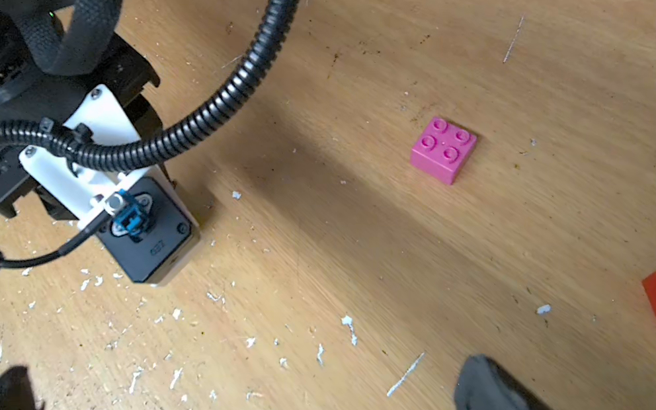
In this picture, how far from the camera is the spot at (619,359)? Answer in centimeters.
about 28.8 centimeters
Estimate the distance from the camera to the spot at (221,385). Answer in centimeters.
about 28.9 centimeters
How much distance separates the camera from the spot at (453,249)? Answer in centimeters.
about 31.7 centimeters
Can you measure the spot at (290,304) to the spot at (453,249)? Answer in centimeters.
about 11.0 centimeters
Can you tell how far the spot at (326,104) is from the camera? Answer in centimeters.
about 37.2 centimeters
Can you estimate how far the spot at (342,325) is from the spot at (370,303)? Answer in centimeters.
about 2.2 centimeters
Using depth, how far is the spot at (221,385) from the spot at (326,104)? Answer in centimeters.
about 21.1 centimeters
